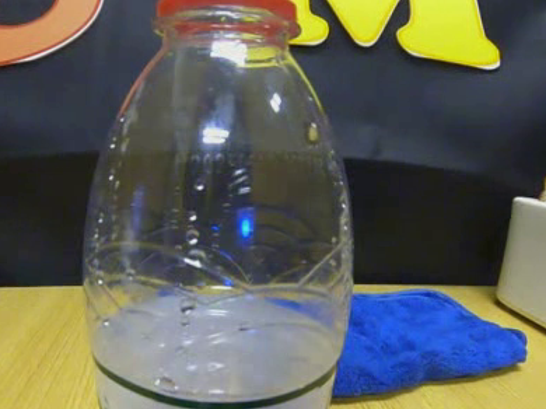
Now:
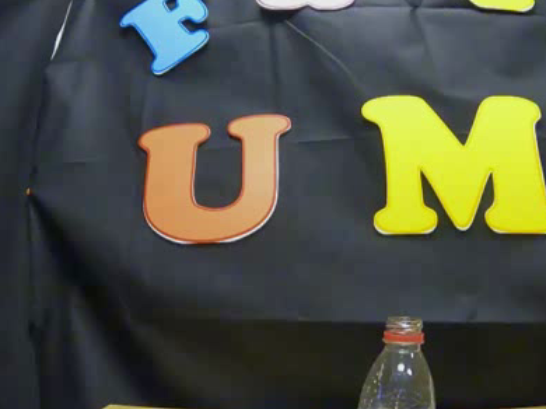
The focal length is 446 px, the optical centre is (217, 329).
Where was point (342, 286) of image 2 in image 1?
hidden
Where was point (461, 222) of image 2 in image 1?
[362, 36]
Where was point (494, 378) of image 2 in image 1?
[403, 241]
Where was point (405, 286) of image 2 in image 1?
hidden
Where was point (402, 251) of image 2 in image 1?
hidden
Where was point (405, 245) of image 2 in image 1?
hidden
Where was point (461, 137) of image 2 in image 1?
out of view
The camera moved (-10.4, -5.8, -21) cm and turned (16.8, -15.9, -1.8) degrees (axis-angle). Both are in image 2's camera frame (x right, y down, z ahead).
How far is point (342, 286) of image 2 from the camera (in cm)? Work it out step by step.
Same point in image 1: hidden, so can't triangulate
Depth by eye ≈ 70.5 cm
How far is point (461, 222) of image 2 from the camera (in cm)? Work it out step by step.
Same point in image 1: (362, 36)
Lens distortion: too large to triangulate
Depth by eye ≈ 64.6 cm
